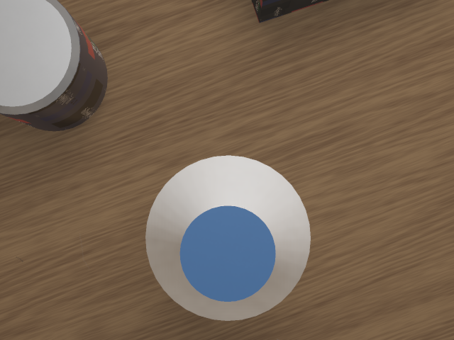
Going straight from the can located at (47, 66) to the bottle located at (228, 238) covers 9.2 inches.
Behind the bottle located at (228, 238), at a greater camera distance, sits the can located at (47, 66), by 7.7 inches.
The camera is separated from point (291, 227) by 13.2 inches.
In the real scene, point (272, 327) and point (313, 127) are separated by 5.6 inches, point to point.
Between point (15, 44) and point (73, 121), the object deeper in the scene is point (73, 121).
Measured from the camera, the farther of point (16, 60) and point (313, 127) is point (313, 127).
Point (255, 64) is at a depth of 21.6 inches.
